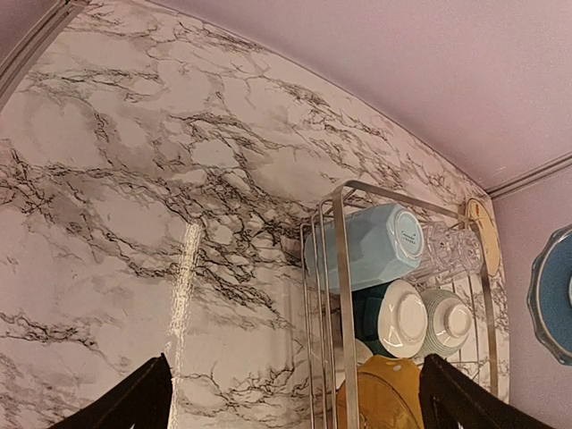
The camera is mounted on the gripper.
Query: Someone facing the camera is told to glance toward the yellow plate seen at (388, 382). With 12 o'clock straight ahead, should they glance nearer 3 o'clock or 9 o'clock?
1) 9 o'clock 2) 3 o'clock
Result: 1
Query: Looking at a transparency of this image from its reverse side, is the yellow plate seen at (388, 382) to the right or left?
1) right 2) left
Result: 2
